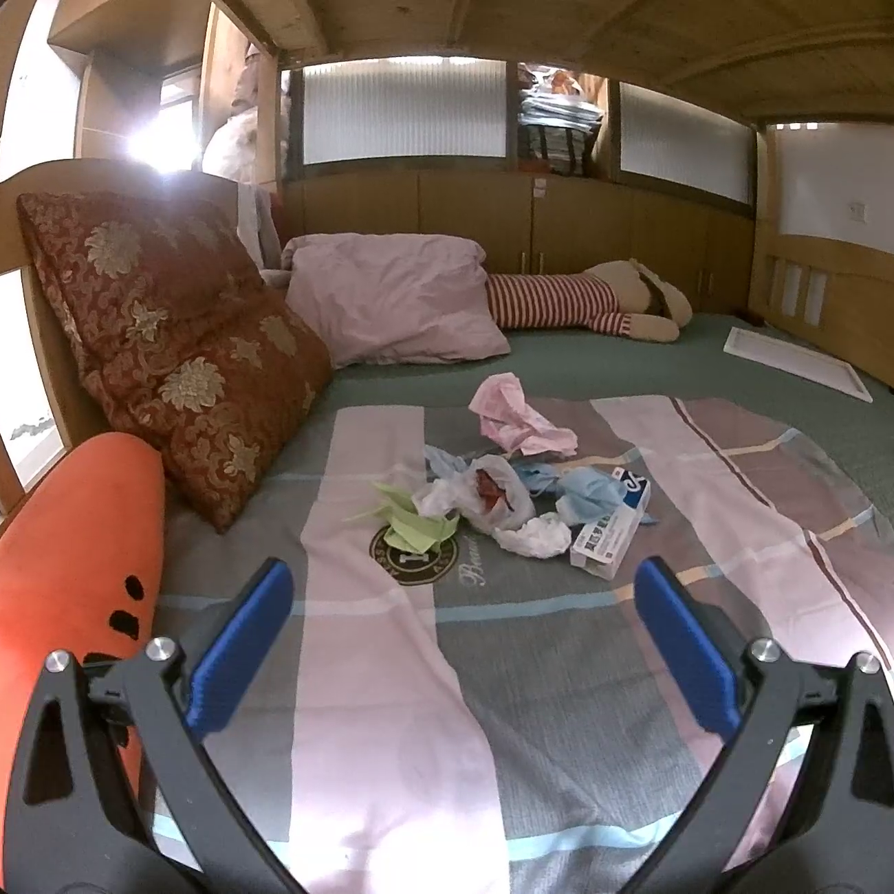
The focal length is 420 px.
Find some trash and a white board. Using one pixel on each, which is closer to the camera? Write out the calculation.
Trash: at (511, 423), depth ~ 50.4 cm
White board: at (801, 361), depth ~ 97.7 cm
Depths: 50.4 < 97.7
Closer: trash
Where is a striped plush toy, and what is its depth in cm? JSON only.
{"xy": [617, 296], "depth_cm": 108.6}
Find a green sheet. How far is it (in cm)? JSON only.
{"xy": [591, 371], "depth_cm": 82.1}
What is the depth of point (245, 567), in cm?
35.2
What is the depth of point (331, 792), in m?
0.184
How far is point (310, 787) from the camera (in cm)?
18.5
